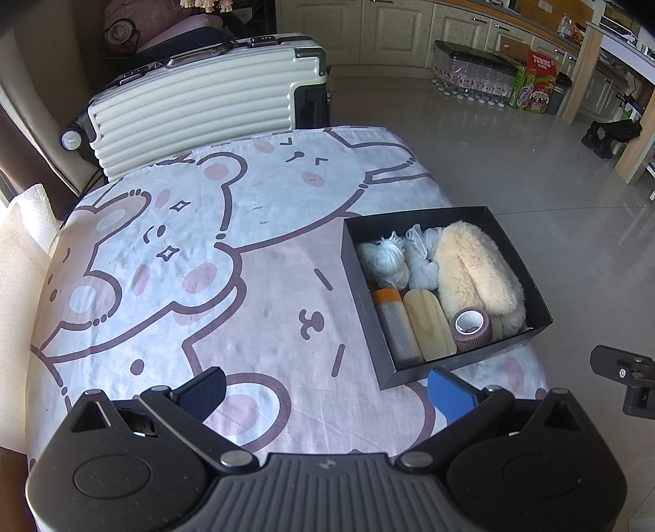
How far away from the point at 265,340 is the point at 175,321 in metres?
0.120

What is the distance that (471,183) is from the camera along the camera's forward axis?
0.763 meters

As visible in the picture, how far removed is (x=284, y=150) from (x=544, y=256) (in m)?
0.669

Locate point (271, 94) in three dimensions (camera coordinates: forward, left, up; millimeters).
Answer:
(475, 103, 385)

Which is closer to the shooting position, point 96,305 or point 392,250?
point 392,250

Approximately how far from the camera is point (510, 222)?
69.1cm

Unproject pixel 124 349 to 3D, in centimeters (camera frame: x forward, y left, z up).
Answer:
(32.5, 25.7, -6.4)

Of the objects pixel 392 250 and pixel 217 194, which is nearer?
pixel 392 250

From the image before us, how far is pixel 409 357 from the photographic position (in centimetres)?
28.1

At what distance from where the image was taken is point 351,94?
1.061 metres

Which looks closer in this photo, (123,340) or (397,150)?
(123,340)

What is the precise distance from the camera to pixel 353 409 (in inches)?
11.65

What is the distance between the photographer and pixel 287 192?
0.457 m

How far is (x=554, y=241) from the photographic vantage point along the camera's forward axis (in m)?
0.665

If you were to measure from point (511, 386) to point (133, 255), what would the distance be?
54.9 cm

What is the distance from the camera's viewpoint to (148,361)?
0.318 meters

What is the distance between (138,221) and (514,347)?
59.1 centimetres
